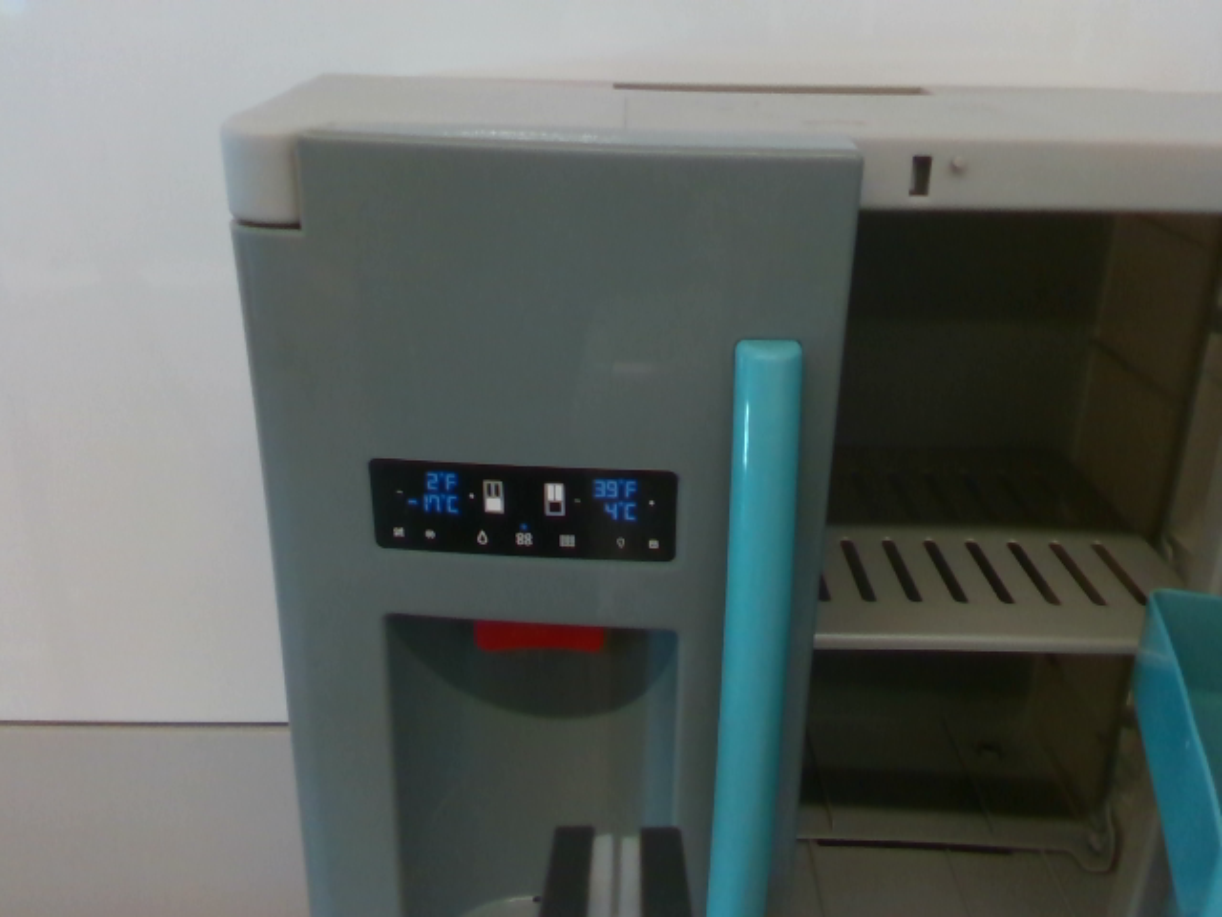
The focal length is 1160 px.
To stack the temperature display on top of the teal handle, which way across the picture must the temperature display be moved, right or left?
right

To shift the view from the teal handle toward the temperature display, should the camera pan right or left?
left

